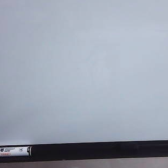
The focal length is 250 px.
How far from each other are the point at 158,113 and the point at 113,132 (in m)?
0.088

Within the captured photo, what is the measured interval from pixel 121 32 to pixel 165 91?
126 mm

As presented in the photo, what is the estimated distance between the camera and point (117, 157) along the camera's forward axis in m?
0.445

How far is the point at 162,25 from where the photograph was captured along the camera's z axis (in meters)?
0.353

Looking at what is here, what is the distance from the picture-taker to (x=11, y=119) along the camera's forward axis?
439 millimetres

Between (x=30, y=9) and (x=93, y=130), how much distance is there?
22.6 centimetres

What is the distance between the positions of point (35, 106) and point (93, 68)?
0.390ft

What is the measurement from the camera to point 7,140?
1.500 ft

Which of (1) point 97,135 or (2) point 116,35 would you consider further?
(1) point 97,135

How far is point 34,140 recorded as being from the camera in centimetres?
45.6

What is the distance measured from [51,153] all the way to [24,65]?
0.166 m

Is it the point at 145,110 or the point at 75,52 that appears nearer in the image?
the point at 75,52

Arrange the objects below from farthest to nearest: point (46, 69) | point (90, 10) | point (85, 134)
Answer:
1. point (85, 134)
2. point (46, 69)
3. point (90, 10)

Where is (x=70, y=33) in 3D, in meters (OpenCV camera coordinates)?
(-0.019, -0.074, 0.368)

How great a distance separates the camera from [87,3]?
1.144 ft

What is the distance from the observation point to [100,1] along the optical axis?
34.6cm

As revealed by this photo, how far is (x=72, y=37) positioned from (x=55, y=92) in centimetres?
9.8

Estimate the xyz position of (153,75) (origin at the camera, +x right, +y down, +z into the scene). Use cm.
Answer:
(11.2, -1.4, 38.8)

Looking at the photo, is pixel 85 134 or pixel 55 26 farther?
pixel 85 134

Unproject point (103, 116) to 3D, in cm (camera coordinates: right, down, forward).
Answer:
(3.5, 5.7, 42.8)

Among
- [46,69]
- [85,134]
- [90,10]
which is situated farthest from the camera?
[85,134]

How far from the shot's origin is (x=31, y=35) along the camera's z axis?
372 mm

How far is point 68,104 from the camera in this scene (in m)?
0.420
